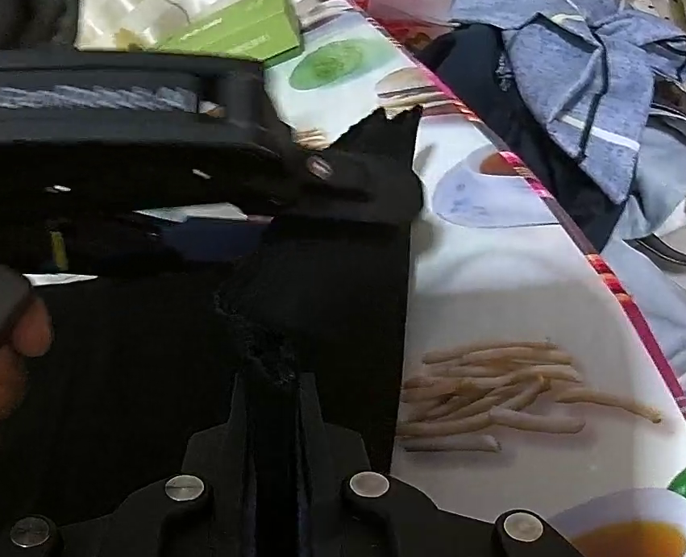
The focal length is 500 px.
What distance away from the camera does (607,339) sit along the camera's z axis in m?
0.136

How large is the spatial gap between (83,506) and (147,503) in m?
0.117

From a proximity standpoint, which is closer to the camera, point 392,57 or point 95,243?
point 95,243

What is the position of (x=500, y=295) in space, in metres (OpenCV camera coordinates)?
(0.053, 0.006, 0.162)

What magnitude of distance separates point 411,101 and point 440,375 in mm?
177

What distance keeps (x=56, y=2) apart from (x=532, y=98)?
0.313 meters

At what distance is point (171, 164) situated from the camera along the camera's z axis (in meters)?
0.084

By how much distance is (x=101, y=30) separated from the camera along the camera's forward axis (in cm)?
51.0

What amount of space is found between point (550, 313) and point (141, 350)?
16.4 centimetres

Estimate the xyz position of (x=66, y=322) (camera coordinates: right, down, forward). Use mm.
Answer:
(-146, 25, 234)

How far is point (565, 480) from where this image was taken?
11.4 cm

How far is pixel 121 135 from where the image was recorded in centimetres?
7.3

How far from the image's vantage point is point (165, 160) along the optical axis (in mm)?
82

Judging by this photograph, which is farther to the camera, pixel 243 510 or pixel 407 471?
pixel 407 471

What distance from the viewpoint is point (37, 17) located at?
0.365ft

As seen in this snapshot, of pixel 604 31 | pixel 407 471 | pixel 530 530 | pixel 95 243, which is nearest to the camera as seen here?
pixel 530 530

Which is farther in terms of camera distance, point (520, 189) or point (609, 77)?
point (609, 77)

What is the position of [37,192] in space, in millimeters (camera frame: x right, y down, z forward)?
(-58, -16, 80)

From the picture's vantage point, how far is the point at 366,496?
0.257ft

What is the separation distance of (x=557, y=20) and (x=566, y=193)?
0.137m

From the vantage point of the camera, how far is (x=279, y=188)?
0.367ft

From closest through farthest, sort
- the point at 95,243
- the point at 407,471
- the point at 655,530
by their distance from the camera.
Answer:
1. the point at 655,530
2. the point at 407,471
3. the point at 95,243

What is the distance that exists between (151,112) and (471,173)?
6.32 inches
